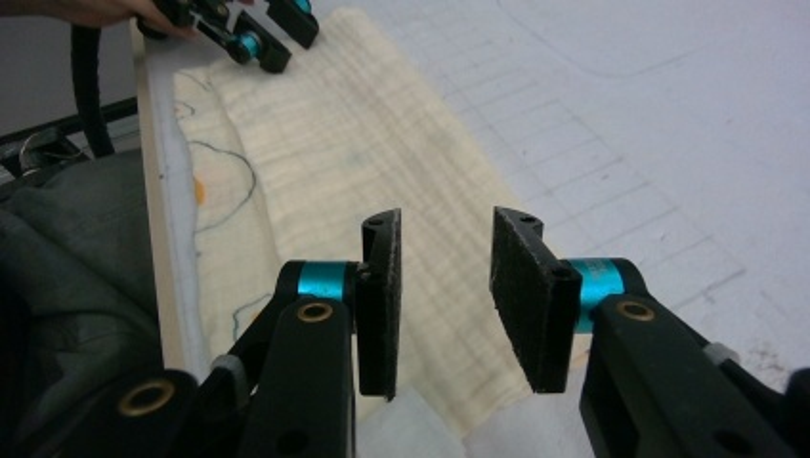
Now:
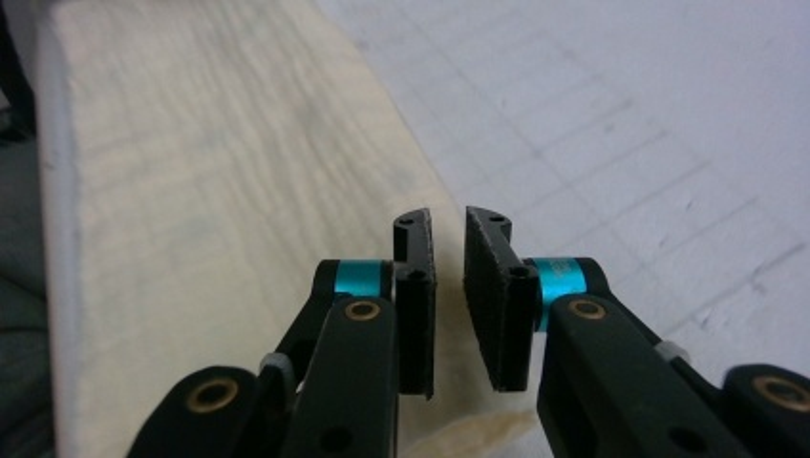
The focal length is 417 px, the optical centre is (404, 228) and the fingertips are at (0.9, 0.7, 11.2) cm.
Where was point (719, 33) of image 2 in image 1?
[691, 110]
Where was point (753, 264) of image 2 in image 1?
[707, 282]
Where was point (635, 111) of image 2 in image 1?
[625, 165]
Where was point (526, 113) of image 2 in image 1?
[541, 162]
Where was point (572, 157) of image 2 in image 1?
[575, 196]
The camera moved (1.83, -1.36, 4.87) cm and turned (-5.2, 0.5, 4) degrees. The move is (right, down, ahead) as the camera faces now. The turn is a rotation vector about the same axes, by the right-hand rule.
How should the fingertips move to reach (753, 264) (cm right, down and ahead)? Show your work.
Same point in image 1: (707, 282)
Lens distortion: small
Without the rotation = (707, 282) rotated by (5.2, -0.5, -4) degrees = (702, 223)
Parallax in x = 702 - 753 = -51 px
Pixels from centre = 702 - 404 = 298 px
Depth = (focal length × move right - pixels from centre × move ahead) / parallax = (417 × 1.83 - 298 × 4.87) / (-51) = (763.11 - 1451.26) / (-51) = -688.15 / (-51) = 13.5 cm
Right of the camera = (x - centre x) × depth / focal length = (753 - 404) × 13.5 / 417 = 11.3 cm
Down from the camera = (y - centre y) × depth / focal length = (264 - 228) × 13.5 / 417 = 1.2 cm
Offset = (right, down, depth) - fingertips = (11.3, 1.2, 13.5) - (0.9, 0.7, 11.2) = (10.4, 0.5, 2.3) cm
Would closing now pinch that exact spot? no
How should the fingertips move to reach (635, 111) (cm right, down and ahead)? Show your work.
Same point in image 1: (625, 165)
Lens distortion: small
Without the rotation = (625, 165) rotated by (5.2, -0.5, -4) degrees = (618, 111)
Parallax in x = 618 - 635 = -17 px
Pixels from centre = 618 - 404 = 214 px
Depth = (focal length × move right - pixels from centre × move ahead) / parallax = (417 × 1.83 - 214 × 4.87) / (-17) = (763.11 - 1042.18) / (-17) = -279.07 / (-17) = 16.4 cm
Right of the camera = (x - centre x) × depth / focal length = (635 - 404) × 16.4 / 417 = 9.1 cm
Down from the camera = (y - centre y) × depth / focal length = (111 - 228) × 16.4 / 417 = -4.6 cm
Offset = (right, down, depth) - fingertips = (9.1, -4.6, 16.4) - (0.9, 0.7, 11.2) = (8.2, -5.3, 5.2) cm
Would closing now pinch that exact spot? no
